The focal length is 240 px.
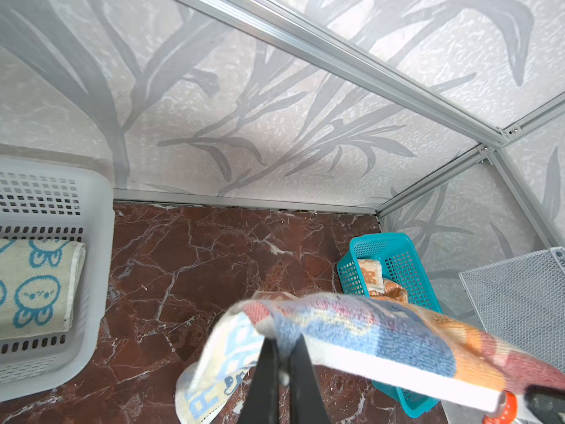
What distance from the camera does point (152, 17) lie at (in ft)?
0.859

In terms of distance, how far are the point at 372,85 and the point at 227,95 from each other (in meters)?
0.223

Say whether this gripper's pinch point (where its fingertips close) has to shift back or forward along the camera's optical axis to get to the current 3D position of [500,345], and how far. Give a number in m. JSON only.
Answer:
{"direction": "forward", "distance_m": 0.083}

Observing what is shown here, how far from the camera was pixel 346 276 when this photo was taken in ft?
2.005

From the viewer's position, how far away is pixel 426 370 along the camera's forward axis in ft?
0.385

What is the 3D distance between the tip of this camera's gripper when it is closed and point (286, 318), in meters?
0.013

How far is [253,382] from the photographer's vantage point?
69mm

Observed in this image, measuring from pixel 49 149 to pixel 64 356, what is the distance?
288 mm

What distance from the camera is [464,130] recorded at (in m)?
0.494

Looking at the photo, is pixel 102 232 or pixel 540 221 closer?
pixel 102 232

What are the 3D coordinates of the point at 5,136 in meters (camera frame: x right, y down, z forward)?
(-0.399, -0.102, 0.347)

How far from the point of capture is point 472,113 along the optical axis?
1.696ft

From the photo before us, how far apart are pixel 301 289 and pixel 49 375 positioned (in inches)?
17.21

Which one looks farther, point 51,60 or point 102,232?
point 102,232

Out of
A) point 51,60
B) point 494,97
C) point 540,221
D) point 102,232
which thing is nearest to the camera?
point 51,60

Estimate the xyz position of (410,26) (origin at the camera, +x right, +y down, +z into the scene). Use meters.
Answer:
(0.178, -0.240, 0.326)

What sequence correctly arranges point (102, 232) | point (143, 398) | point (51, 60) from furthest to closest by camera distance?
1. point (143, 398)
2. point (102, 232)
3. point (51, 60)

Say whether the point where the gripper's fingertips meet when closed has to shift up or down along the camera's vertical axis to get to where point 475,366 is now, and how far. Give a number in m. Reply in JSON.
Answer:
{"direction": "down", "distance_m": 0.033}

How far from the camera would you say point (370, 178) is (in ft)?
2.298

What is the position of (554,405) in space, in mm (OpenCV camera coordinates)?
(187, 124, 161)

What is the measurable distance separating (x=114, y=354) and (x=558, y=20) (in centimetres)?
84.2

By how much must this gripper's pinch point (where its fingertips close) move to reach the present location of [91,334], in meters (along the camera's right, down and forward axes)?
(-0.231, 0.087, 0.197)

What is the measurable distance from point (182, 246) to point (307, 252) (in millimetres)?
310

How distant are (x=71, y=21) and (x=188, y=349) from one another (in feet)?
1.476

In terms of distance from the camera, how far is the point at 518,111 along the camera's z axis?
0.539m

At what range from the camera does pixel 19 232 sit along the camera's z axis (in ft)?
1.223
